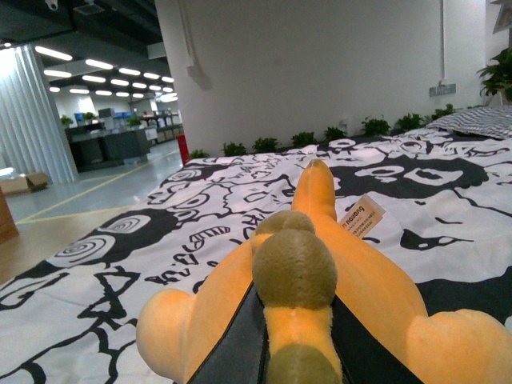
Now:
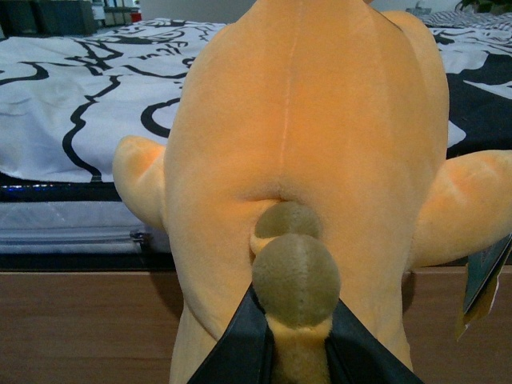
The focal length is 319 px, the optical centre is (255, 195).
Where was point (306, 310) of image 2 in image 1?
on the gripper
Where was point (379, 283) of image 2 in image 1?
out of view
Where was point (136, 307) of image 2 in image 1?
out of view
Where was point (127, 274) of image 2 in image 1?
out of view
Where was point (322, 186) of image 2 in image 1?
out of view
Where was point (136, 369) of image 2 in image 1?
out of view
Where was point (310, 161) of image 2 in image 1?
out of view
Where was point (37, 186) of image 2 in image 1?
out of view
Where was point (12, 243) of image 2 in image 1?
out of view
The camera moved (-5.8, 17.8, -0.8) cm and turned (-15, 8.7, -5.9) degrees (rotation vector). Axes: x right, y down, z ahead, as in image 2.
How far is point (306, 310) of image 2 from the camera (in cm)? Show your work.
In image 1: it moves with the camera, so can't triangulate
Estimated depth ≈ 6.7 cm
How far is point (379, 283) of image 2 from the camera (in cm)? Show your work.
In image 1: out of view, so can't triangulate
Estimated depth ≈ 10.2 cm
